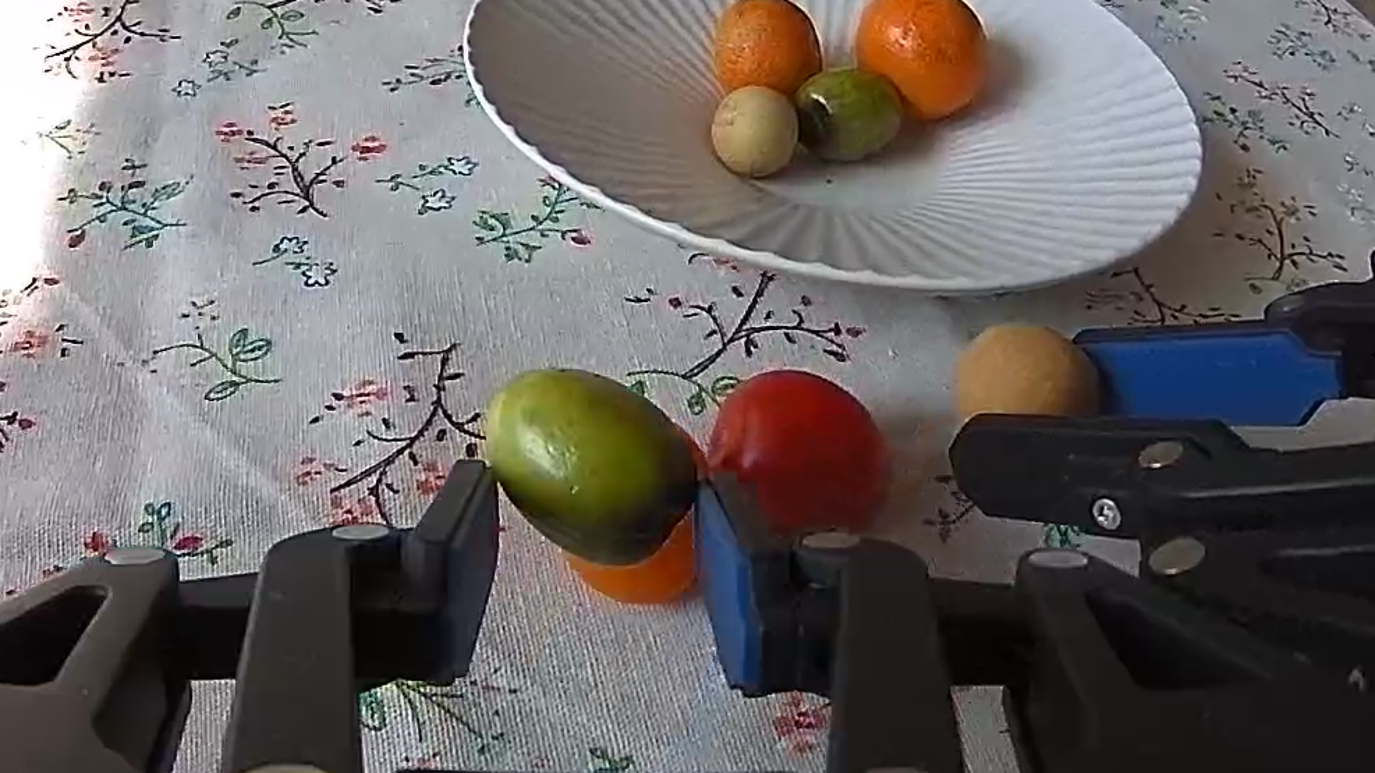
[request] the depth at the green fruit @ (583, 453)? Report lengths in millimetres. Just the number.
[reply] 148
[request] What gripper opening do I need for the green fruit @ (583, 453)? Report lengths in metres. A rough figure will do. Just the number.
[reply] 0.03
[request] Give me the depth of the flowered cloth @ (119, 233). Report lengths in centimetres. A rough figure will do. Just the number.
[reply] 27
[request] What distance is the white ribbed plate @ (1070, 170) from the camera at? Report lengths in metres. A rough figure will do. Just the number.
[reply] 0.27
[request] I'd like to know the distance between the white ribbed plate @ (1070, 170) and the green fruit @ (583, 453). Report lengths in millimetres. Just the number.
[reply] 191
